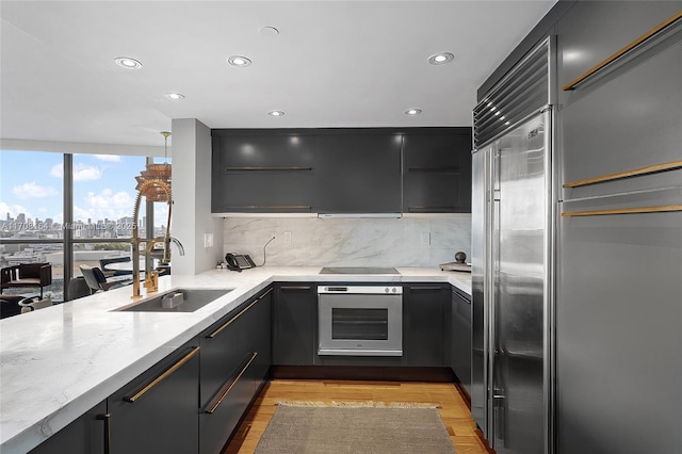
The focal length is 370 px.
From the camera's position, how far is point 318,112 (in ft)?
9.78

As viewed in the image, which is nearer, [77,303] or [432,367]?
[77,303]

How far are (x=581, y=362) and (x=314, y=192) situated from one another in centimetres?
256

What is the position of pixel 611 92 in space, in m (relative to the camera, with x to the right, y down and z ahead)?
(0.83, -0.42, 1.13)

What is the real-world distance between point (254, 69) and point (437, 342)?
253cm

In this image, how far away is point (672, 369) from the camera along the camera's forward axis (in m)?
0.91

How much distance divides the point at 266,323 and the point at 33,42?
2413 mm

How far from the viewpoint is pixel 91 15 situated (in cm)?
162

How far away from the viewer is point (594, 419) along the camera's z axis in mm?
1210

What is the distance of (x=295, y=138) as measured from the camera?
346cm

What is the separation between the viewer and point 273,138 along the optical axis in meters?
3.47

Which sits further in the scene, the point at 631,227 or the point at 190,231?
the point at 190,231

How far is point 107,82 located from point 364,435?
10.1ft

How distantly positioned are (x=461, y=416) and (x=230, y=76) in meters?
2.79

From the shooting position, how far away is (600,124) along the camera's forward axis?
1173 millimetres

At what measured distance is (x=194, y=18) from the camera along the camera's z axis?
1.64 metres

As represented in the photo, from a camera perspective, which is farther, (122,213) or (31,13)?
(122,213)

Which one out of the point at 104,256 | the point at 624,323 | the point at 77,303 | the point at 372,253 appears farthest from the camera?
the point at 104,256

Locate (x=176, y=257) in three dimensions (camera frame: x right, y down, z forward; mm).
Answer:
(-1415, 261, 3143)

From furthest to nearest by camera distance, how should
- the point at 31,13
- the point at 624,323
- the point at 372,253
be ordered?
the point at 372,253
the point at 31,13
the point at 624,323

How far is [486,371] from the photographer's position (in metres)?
2.14

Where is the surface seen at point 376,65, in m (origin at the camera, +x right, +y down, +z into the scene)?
(0.21, -0.93, 2.12)

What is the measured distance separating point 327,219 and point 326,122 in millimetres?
1027
